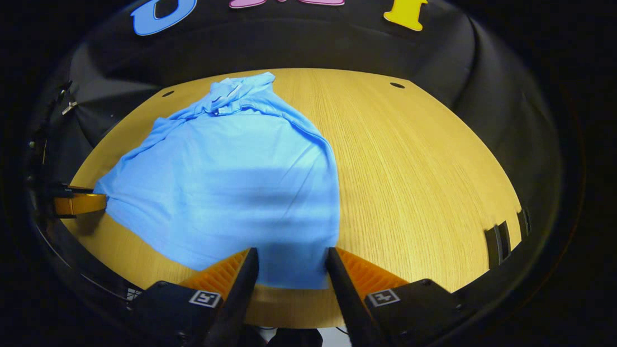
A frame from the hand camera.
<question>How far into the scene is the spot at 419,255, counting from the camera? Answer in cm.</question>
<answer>14.1 centimetres</answer>
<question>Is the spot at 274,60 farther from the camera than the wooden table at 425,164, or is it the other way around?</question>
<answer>the spot at 274,60</answer>
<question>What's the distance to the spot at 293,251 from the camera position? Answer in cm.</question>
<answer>15.0 centimetres</answer>
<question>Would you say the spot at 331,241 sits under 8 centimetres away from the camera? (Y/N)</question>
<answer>N</answer>
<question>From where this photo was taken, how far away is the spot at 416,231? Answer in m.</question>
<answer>0.161 metres</answer>
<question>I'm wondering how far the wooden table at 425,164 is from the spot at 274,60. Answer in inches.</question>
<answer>25.1 inches</answer>
